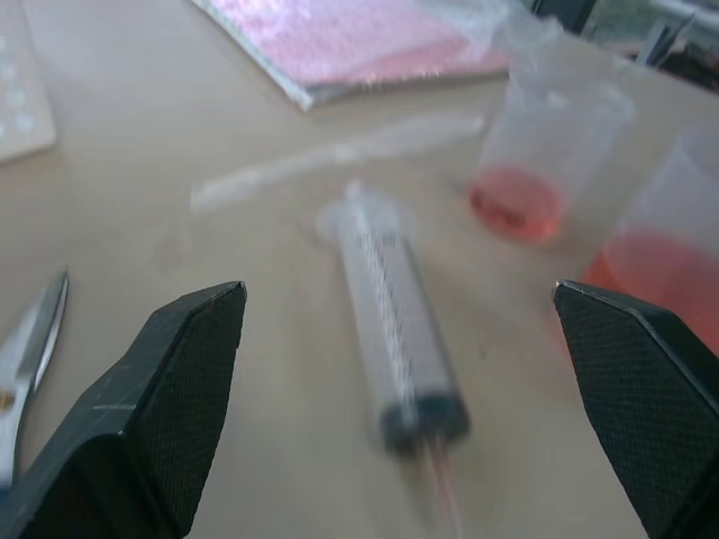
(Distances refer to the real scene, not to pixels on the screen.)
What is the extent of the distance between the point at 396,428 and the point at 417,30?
0.444 m

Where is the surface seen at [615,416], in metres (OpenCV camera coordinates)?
(0.046, 0.026, 0.078)

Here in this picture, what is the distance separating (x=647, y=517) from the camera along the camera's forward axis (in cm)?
6.8

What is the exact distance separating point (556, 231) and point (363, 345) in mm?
166

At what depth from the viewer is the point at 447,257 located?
238mm

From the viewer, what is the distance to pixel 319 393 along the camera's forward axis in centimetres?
16.4

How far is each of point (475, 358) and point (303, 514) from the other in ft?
0.312

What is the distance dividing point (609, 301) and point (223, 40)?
1.445 feet

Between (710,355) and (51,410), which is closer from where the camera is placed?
(710,355)

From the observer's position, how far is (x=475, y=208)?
27.8cm

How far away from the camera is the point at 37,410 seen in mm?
144

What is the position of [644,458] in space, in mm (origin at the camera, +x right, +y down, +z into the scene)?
(46, 31, 70)

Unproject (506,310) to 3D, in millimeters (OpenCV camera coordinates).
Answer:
(72, 20, 215)

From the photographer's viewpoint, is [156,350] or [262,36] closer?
[156,350]

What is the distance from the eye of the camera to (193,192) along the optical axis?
23.9cm

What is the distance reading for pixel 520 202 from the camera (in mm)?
264

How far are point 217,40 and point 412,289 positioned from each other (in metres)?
0.352

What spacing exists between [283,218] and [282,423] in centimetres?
11.9

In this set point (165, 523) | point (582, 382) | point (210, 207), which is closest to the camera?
point (165, 523)

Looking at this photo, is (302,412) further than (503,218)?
No

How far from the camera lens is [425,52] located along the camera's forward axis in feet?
1.431

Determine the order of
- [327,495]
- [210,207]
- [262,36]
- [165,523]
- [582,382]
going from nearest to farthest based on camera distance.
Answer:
[165,523]
[582,382]
[327,495]
[210,207]
[262,36]

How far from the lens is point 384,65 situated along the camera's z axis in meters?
0.396
